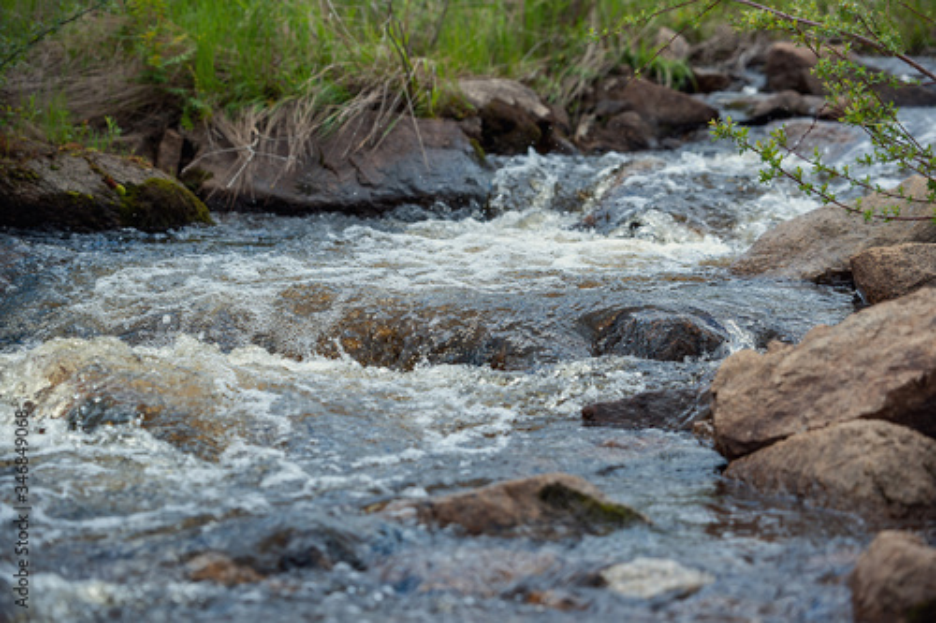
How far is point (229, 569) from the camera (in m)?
4.258
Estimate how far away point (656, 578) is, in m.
4.211
